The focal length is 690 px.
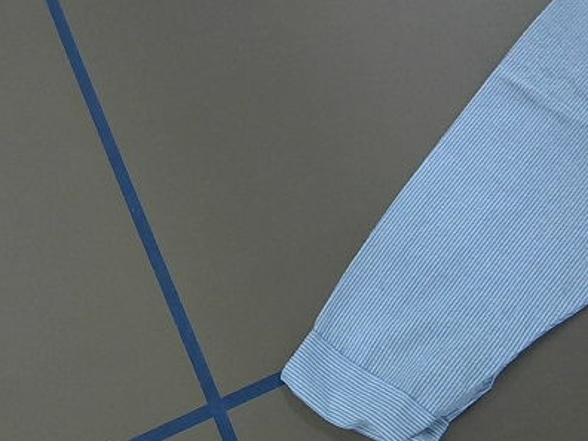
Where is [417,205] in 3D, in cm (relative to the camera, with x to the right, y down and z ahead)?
(9.2, -1.1, 51.6)

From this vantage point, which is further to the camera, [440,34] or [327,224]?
[440,34]

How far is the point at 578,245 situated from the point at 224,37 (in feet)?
1.042

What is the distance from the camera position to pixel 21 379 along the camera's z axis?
0.502m

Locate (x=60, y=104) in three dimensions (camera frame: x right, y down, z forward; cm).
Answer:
(-19.0, -9.4, 56.8)

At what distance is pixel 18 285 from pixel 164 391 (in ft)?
0.466

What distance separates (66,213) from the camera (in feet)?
1.768

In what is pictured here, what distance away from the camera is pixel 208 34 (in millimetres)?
576

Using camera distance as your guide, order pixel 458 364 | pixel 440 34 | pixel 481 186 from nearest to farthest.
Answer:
1. pixel 458 364
2. pixel 481 186
3. pixel 440 34

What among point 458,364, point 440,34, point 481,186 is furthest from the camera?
point 440,34

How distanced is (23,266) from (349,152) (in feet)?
0.873

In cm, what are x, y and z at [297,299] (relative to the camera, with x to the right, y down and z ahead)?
(0.3, 5.8, 50.4)

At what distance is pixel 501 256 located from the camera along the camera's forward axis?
502 millimetres

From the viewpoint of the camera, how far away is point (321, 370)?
18.98 inches

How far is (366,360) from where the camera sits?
48.4 centimetres

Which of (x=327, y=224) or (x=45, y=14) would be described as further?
(x=45, y=14)

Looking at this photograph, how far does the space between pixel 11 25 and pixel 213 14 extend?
0.567ft

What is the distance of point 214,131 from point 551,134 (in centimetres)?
25.6

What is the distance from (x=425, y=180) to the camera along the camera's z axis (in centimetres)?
52.2

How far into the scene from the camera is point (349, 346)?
1.604 feet

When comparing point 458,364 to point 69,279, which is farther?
point 69,279

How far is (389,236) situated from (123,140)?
0.223 m

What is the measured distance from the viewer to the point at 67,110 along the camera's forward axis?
56.6 centimetres
